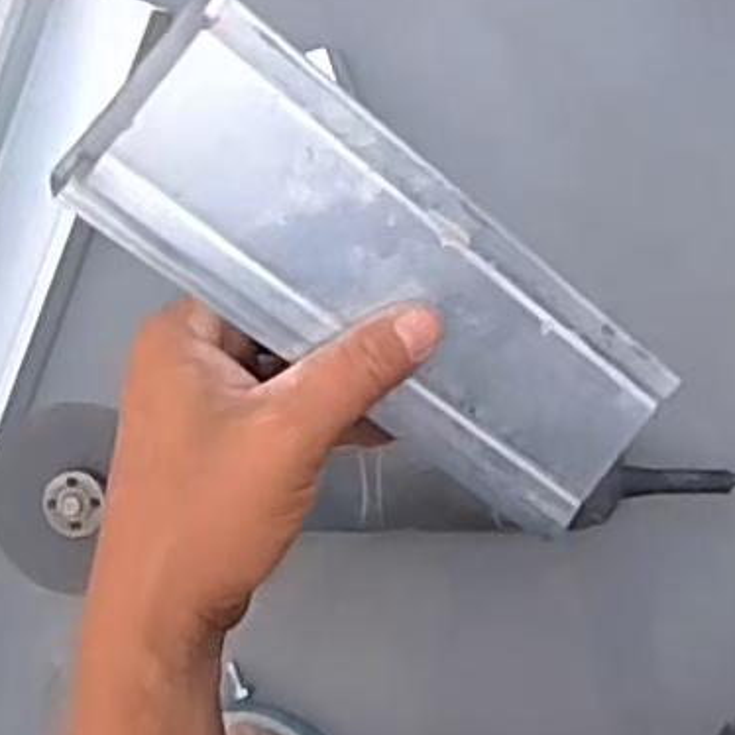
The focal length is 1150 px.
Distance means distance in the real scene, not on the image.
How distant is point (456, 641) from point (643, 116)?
0.291m

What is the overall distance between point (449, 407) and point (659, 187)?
22.9cm

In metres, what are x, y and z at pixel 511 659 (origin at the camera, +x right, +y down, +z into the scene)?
(0.076, 0.149, 0.627)

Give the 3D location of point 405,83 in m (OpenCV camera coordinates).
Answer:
(0.020, -0.145, 0.571)

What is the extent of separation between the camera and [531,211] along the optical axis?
56.5 cm

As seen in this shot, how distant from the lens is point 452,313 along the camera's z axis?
0.384m

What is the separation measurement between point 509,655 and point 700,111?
29.8cm

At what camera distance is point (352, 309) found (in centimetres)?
37.2

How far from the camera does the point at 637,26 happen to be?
0.549 m

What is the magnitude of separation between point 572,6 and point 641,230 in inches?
4.59

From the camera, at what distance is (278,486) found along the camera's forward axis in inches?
14.02

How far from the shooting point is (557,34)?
21.84 inches

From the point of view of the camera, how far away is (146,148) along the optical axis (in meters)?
0.334

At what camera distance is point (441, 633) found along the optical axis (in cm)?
63.5

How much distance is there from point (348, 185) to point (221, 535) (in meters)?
0.112

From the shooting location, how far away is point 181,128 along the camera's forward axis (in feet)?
1.099

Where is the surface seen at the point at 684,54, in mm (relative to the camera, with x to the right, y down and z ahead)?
(157, -155, 551)
